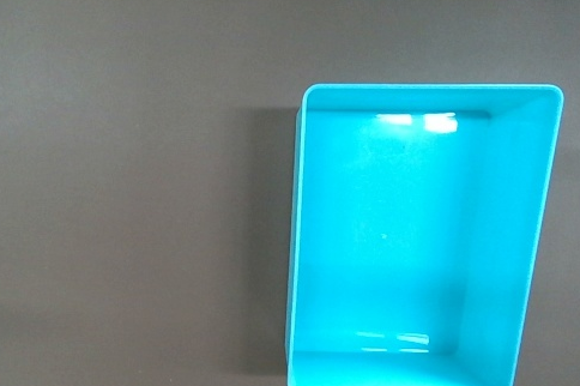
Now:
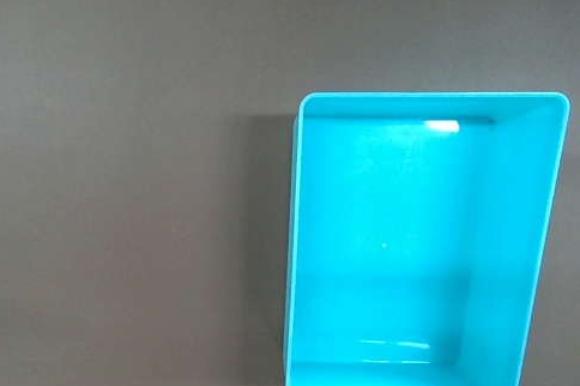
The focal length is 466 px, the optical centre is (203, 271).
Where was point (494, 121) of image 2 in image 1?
[491, 115]
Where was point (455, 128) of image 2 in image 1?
[454, 122]
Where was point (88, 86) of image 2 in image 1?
[96, 79]
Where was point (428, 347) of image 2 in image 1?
[427, 336]
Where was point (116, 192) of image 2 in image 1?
[123, 183]
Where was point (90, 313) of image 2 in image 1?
[96, 302]
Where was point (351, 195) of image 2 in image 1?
[352, 187]
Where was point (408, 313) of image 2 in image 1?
[407, 303]
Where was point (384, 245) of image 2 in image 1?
[384, 236]
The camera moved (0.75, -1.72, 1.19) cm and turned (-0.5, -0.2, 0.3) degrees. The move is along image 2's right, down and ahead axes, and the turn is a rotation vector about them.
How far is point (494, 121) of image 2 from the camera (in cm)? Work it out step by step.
Match in image 1: (491, 115)
Lens distortion: small
Without the rotation = (491, 115) rotated by (0.5, 0.2, -0.3) degrees = (493, 109)
Disparity in y = 109 - 121 = -12 px
Pixels from centre = 109 - 271 = -162 px
Depth = (focal length * move down - pixels from centre * move ahead) / disparity = (466 * (-1.72) - (-162) * 1.19) / (-12) = (-801.52 - (-192.78)) / (-12) = -608.74 / (-12) = 50.7 cm
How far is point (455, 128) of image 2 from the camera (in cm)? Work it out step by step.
Match in image 1: (454, 122)
Lens distortion: small
Without the rotation = (454, 122) rotated by (0.5, 0.2, -0.3) degrees = (456, 116)
Disparity in y = 116 - 128 = -12 px
Pixels from centre = 116 - 271 = -155 px
Depth = (focal length * move down - pixels from centre * move ahead) / disparity = (466 * (-1.72) - (-155) * 1.19) / (-12) = (-801.52 - (-184.45)) / (-12) = -617.07 / (-12) = 51.4 cm
